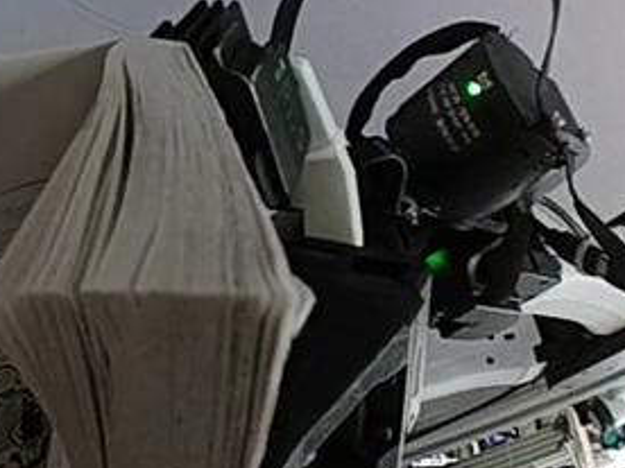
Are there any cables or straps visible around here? Yes, several dark ones.
Report the depth value at the point at <533, 89>. I need it in cm. 26.8 centimetres
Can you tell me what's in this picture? A thick book with its pages facing the camera stands beside some black and white items, with a black device, cables and clutter to the right.
From the camera, how far is the point at <152, 338> (cm)? 6.9 centimetres
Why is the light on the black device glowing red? It's actually glowing green.
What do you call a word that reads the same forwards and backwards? It is called a palindrome.
How far does the point at <506, 152> lie from the point of view of this shot (cm)? 26.4 centimetres
Depth order question: does the point at <392, 464> come after the page block seen at <150, 360> going away from the camera? Write 1 for yes and 0 for no. 1
